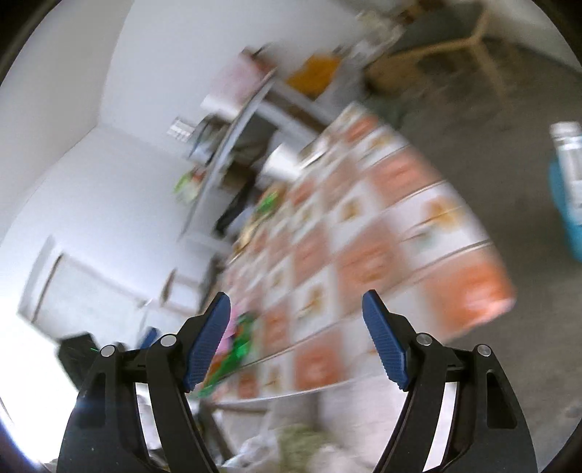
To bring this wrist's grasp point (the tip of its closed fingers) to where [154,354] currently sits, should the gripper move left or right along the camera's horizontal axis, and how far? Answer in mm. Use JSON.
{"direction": "left", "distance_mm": 53}

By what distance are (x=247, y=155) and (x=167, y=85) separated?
1.281 meters

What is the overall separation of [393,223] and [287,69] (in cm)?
207.6

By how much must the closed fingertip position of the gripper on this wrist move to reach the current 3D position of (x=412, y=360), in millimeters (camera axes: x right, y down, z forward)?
(40, 7, -65)

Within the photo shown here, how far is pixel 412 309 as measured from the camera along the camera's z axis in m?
0.161

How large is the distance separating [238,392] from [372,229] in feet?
1.218

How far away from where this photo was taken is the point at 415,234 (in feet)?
0.629

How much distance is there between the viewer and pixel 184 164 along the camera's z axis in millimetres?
2506

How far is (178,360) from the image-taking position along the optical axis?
0.209 ft

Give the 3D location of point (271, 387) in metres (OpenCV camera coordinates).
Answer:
(-0.037, 0.213, 0.270)

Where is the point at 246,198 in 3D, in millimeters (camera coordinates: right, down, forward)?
(-352, -284, 1511)

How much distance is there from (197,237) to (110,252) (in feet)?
3.415

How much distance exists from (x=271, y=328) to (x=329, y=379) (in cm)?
16.6

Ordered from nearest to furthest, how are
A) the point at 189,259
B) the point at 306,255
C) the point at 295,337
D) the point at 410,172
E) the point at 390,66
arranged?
the point at 410,172 → the point at 295,337 → the point at 306,255 → the point at 390,66 → the point at 189,259

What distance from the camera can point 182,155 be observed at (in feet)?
7.948

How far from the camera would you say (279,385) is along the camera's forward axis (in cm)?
25.7

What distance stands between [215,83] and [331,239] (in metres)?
0.912

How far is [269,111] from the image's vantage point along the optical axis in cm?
84.4

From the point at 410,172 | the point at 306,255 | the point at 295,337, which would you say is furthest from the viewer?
the point at 306,255

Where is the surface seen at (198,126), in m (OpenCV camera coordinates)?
(-0.553, -0.631, 1.046)

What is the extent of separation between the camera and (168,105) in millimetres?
1867

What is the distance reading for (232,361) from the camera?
0.424 m

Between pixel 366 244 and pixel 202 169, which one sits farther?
pixel 202 169

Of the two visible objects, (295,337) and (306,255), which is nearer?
(295,337)

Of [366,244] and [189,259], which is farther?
[189,259]

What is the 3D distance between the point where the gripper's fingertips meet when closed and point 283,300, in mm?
236

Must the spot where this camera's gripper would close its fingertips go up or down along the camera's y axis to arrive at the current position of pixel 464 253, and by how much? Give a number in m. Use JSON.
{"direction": "up", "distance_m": 0.026}
